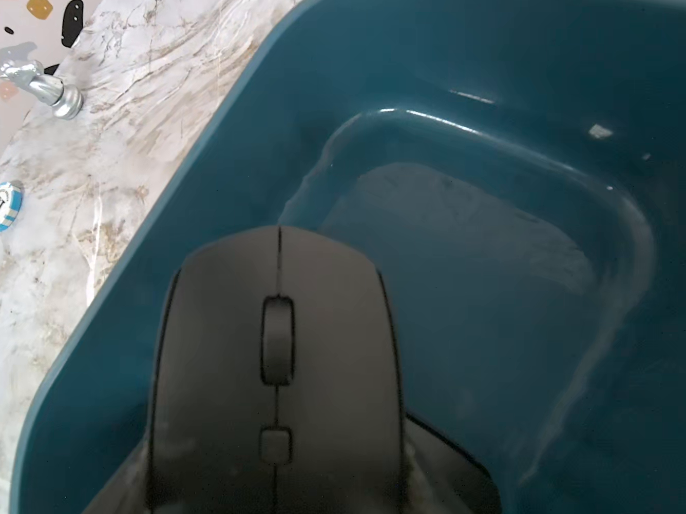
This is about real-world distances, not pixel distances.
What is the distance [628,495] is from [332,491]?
7.9 centimetres

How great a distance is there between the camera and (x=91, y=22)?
0.28m

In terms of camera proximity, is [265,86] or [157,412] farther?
[265,86]

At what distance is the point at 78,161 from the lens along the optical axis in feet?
0.77

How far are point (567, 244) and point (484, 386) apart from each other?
0.06 metres

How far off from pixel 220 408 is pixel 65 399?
0.10m

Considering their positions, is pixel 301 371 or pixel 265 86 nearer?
pixel 301 371

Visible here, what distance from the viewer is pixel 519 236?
0.497ft

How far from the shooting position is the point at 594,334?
139 millimetres

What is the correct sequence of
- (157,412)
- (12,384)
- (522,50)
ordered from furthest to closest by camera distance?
1. (12,384)
2. (522,50)
3. (157,412)

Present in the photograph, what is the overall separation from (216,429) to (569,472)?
0.375 ft

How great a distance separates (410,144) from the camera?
171mm

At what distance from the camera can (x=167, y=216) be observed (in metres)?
0.12

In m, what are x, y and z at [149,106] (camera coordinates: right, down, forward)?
(-0.142, -0.103, 0.230)

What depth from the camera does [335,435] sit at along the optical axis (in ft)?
0.23

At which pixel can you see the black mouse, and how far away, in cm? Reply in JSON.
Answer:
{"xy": [277, 372], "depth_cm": 6.7}

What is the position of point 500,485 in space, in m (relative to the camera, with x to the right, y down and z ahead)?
(0.052, 0.073, 0.133)

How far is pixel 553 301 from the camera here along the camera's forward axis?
0.472 ft

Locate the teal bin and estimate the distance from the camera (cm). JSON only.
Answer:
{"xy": [484, 53], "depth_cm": 13.8}
